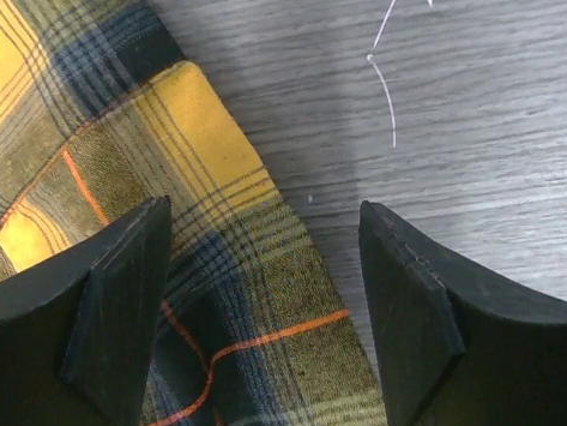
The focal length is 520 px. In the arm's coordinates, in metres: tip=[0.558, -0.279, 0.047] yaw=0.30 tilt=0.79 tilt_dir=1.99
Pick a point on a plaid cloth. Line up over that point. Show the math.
Plaid cloth: pixel (61, 120)
Going straight down, the gripper lands at: (266, 204)
Error right in the image ≈ -0.063 m
Error up in the image ≈ 0.025 m
Image right, in the arm's axes = (cos(yaw), sin(yaw)) = (cos(0.30), sin(0.30)) = (0.955, 0.296)
Image up, in the arm's axes = (-sin(yaw), cos(yaw)) = (-0.296, 0.955)
Move = error right × image right + error up × image up = -0.063 × (0.955, 0.296) + 0.025 × (-0.296, 0.955) = (-0.068, 0.005) m
Target = tip + move = (0.558, -0.279) + (-0.068, 0.005) = (0.490, -0.274) m
Distance to move = √((-0.068)² + 0.005²) = 0.068 m
Lined up to begin with (within 0.02 m)? 0.068 ≥ 0.02, so no
